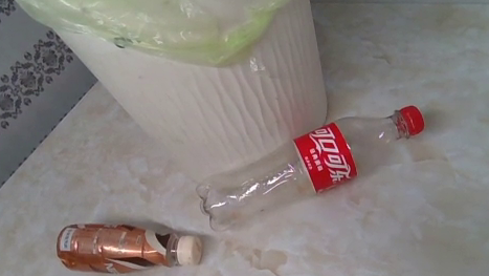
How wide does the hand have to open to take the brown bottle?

Around 51 mm, I'd say.

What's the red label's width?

Around 46 mm across.

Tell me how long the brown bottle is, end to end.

167 mm.

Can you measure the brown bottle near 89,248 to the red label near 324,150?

roughly 273 mm

